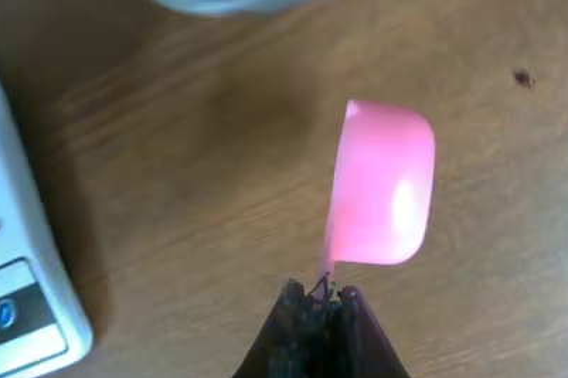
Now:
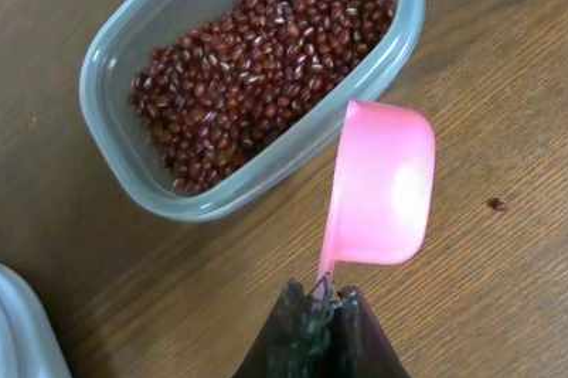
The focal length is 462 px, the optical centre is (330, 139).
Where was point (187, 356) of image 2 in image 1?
[157, 172]
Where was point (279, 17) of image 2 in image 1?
out of view
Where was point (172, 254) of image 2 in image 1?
[154, 64]
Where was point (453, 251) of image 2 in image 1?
[464, 120]
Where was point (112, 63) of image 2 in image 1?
out of view
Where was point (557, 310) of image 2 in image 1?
[553, 199]
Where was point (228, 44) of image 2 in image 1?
out of view
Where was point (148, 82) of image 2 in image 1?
out of view
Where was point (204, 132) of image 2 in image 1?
out of view
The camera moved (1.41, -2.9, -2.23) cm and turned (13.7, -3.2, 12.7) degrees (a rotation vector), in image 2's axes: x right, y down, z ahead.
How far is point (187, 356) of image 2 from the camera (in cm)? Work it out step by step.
Match in image 1: (157, 172)
Lens distortion: small
Without the rotation = (157, 172) rotated by (-13.7, 3.2, -12.7) degrees = (201, 321)
Shift in y = 321 - 356 = -35 px
Pixels from centre = 321 - 139 = 182 px
Depth = (focal length * move down - pixels from centre * move ahead) / shift = (462 * (-2.9) - 182 * (-2.23)) / (-35) = (-1339.8 - (-405.86)) / (-35) = -933.94 / (-35) = 26.7 cm
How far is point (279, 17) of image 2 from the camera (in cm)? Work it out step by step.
Match in image 1: out of view, so can't triangulate
Depth by eye ≈ 23.6 cm
